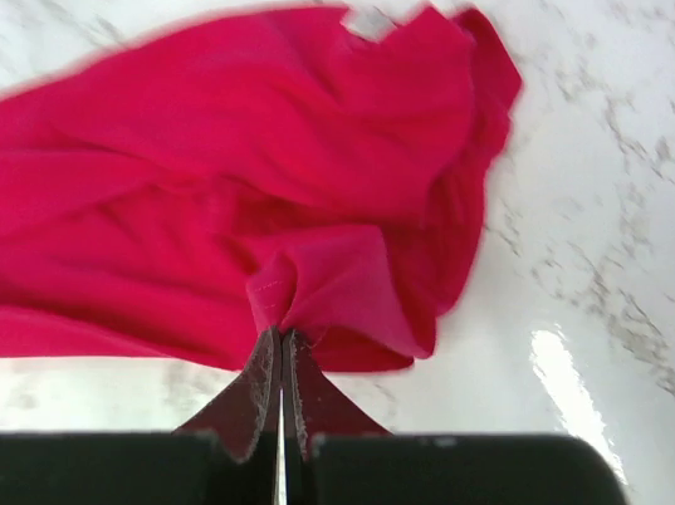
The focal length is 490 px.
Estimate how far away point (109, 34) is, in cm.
39.4
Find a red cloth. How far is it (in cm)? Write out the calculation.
Location: (254, 171)
Opposite edges: (201, 361), (206, 22)
Size in pixels = √((206 − 201)² + (361 − 22)²) = 339 px
Physical size ≈ 22.1 cm
Depth = focal length × physical size / size in pixels = 490 × 22.1 / 339 = 31.9 cm
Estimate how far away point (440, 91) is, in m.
0.257
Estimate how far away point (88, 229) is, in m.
0.366
